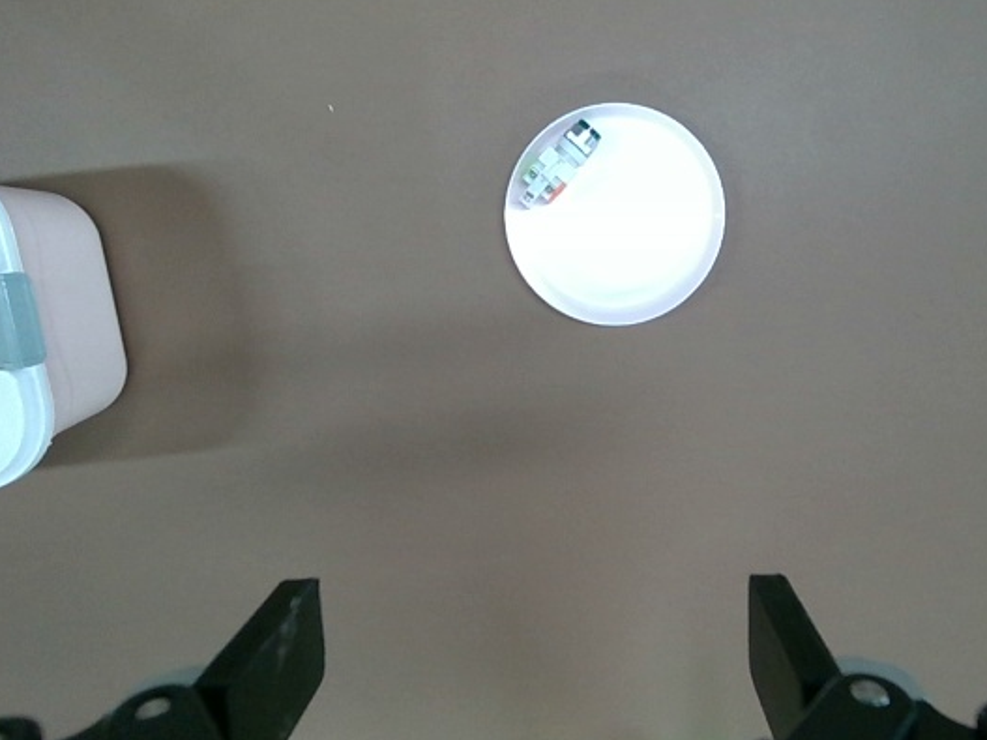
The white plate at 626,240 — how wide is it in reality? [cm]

Maybe 18 centimetres.

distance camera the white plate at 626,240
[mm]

It's about 621 millimetres away.

